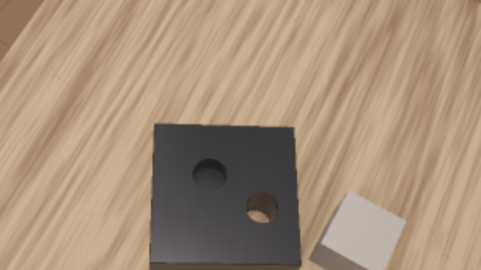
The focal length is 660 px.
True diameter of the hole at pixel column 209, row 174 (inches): 0.6
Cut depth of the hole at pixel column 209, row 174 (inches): 0.4
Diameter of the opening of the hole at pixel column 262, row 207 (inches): 0.6
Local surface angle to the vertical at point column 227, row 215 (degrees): 90
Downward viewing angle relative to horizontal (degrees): 64
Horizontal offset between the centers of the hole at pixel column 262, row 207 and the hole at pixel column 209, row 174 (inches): 1.1
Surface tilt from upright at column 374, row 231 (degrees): 90
